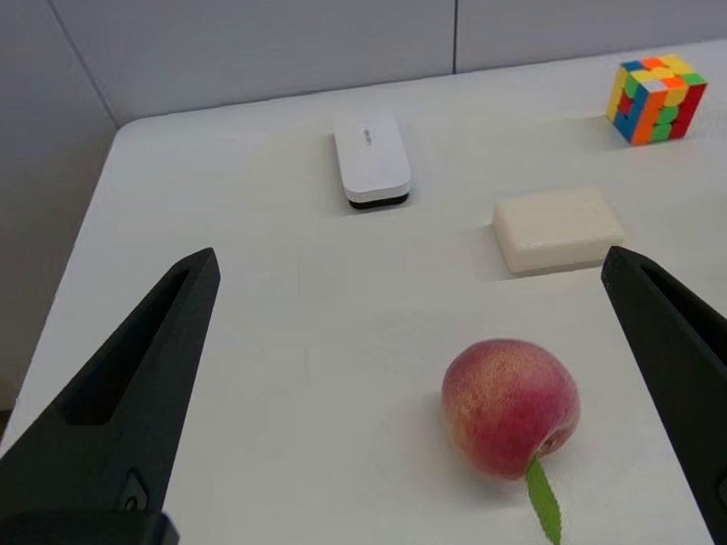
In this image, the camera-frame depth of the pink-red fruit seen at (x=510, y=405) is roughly ten inches.
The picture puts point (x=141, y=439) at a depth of three inches.
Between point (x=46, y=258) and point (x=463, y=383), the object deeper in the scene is point (x=46, y=258).
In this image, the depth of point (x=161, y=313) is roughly four inches.
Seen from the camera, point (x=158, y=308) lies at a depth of four inches.
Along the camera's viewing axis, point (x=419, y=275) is sixteen inches out.
